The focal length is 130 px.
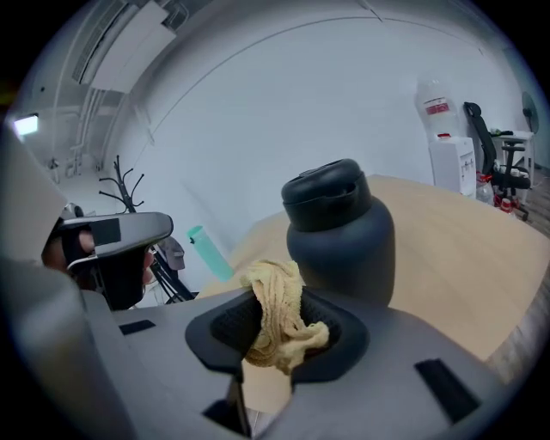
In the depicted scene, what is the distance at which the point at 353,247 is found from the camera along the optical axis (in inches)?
4.24

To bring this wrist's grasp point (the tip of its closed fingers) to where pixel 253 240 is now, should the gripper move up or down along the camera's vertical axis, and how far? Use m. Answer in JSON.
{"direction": "down", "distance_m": 0.064}

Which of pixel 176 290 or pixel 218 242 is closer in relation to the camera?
pixel 176 290

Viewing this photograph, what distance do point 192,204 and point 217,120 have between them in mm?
832

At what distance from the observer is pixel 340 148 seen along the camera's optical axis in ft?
2.671

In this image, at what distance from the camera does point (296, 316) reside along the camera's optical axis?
0.090 meters

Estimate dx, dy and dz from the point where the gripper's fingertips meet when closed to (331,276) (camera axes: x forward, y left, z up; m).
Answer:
(0.015, -0.062, -0.004)

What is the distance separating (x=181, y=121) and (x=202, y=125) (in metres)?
0.291

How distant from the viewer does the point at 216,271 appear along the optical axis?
1.507 ft

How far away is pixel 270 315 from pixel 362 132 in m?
1.140

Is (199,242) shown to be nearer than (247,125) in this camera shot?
Yes

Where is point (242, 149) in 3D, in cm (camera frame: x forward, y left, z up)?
(94.3, 27.2, 55.8)

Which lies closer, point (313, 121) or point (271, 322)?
point (271, 322)

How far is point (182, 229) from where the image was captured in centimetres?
136.8

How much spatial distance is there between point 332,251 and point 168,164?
1683 millimetres

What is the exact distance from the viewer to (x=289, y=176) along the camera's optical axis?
0.962m

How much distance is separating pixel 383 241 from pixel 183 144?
1545mm

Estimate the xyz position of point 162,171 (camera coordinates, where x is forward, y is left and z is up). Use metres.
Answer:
(1.142, 1.291, 0.553)

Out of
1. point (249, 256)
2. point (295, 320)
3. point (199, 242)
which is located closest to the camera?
point (295, 320)

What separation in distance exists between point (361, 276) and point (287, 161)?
3.093 feet

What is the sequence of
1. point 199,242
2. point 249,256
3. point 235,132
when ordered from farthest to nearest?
point 235,132, point 249,256, point 199,242

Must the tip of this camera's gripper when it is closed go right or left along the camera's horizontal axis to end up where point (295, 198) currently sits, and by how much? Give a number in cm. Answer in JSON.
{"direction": "right", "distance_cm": 2.4}

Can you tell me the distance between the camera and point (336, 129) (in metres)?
0.769

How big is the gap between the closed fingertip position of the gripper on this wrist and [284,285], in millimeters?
15

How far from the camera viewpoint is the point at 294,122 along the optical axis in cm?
80.6

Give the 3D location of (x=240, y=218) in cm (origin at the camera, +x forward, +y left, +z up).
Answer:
(117.1, 33.9, 1.5)

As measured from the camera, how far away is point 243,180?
1.033 metres
